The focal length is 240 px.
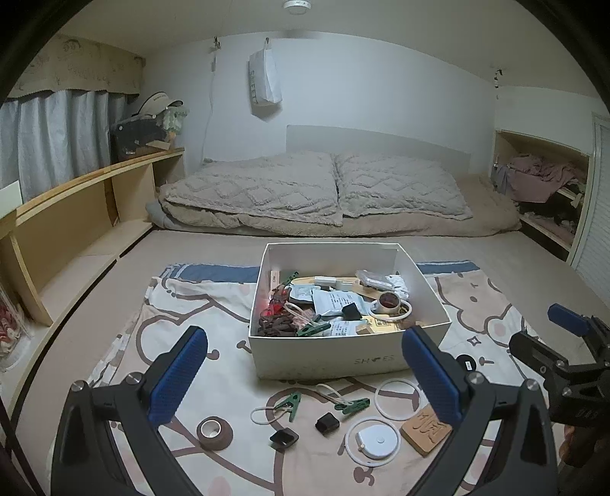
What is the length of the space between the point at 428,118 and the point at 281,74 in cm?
84.1

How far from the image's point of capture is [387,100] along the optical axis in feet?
3.167

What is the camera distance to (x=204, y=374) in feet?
1.090

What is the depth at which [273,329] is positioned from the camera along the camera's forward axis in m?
0.330

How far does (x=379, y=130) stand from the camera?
3.451 feet

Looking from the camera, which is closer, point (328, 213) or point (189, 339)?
point (189, 339)

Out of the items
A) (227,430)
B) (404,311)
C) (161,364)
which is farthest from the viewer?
(404,311)

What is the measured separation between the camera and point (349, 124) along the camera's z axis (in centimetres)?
103.6

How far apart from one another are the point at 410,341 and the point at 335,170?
3.218ft

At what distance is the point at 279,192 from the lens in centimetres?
85.3

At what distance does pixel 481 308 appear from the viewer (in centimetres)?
46.0

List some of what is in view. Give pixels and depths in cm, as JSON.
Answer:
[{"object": "white bag", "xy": [265, 80], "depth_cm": 81.6}, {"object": "white round tape measure", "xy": [376, 439], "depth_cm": 23.2}, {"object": "white shoe box", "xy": [328, 357], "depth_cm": 30.9}, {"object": "carved wooden block", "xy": [425, 429], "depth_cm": 23.0}, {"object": "tape roll", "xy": [214, 432], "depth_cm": 22.6}, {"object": "cartoon-print cloth", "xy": [183, 305], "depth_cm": 45.6}]

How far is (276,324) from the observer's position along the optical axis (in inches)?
13.36

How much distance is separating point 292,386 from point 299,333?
0.092 metres

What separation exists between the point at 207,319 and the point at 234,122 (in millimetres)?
1002

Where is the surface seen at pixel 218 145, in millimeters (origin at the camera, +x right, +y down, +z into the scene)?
(-435, -601, 1051)

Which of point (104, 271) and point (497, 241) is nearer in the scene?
point (104, 271)

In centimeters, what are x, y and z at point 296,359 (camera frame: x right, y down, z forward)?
(-0.9, 13.9, 31.1)
